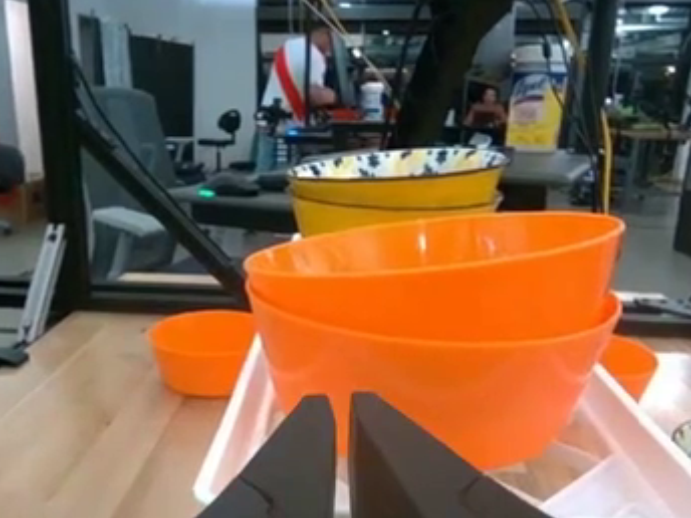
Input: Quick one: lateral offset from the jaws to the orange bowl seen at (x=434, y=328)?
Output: 1.1 inches to the right
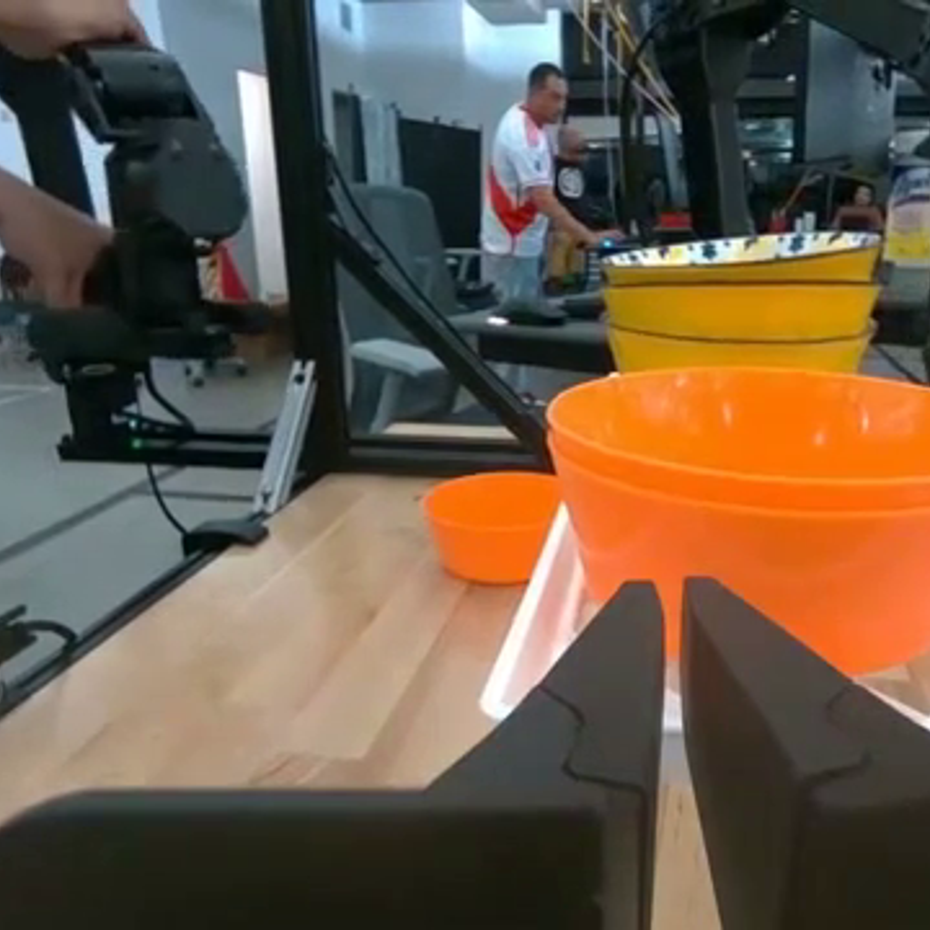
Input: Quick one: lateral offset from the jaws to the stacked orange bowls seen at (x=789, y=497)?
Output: 1.1 inches to the right
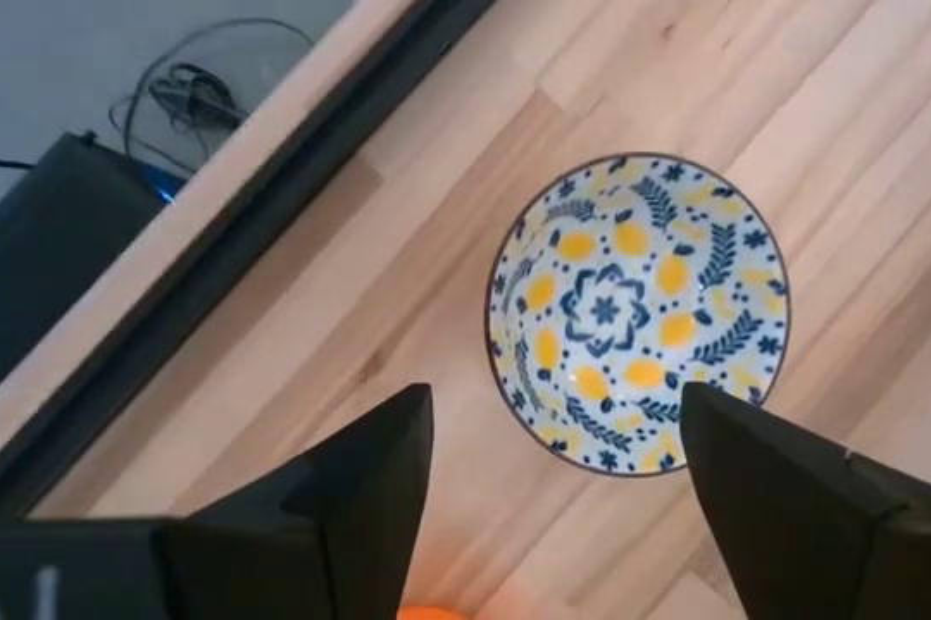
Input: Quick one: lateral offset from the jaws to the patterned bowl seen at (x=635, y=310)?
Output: 1.8 inches to the right
